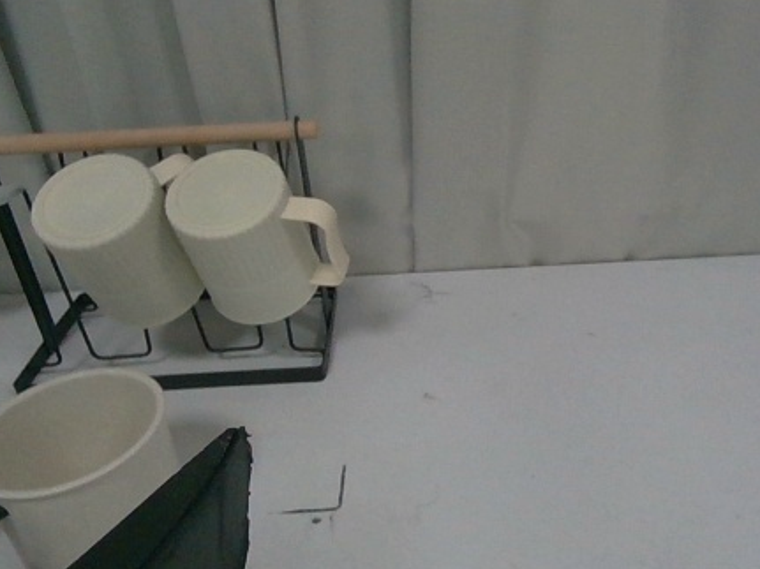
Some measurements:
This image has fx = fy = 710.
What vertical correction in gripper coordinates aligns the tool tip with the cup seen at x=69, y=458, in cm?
down by 21.4 cm
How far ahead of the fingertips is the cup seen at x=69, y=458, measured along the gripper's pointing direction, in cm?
20.8 cm
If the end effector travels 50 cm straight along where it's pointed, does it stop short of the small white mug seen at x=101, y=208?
no
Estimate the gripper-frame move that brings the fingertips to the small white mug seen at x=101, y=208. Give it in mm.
left by 215 mm / down by 102 mm / forward by 297 mm
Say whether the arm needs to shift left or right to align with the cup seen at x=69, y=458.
left
